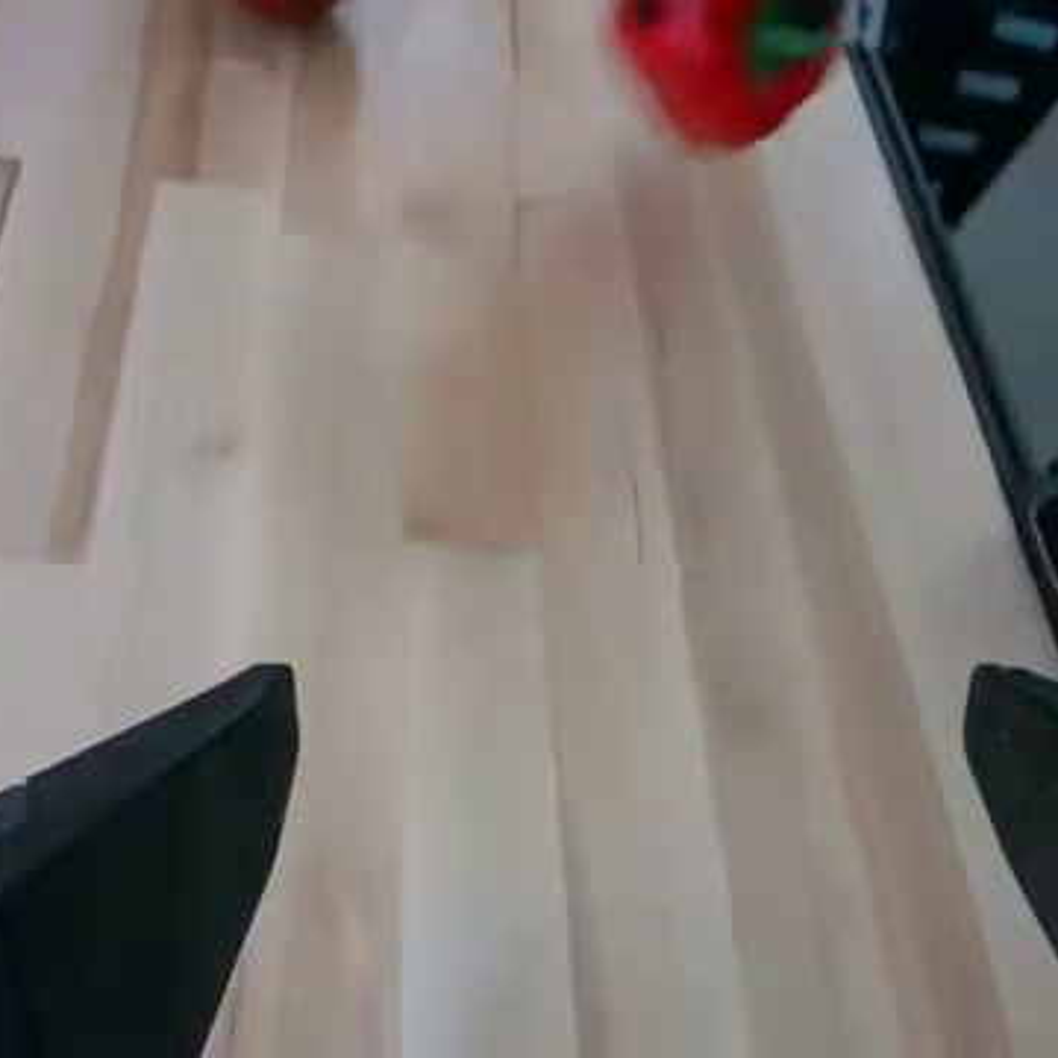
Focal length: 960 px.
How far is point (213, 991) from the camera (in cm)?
8.7
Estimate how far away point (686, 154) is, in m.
0.422
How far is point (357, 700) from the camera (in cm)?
26.5
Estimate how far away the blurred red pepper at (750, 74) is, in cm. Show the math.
Physical size ≈ 6.1 cm
Edges: (636, 74), (824, 74)
Size in pixels = 824 − 636 = 188 px
Distance = focal length × physical size ÷ size in pixels = 960 × 6.1 ÷ 188 = 31.1 cm
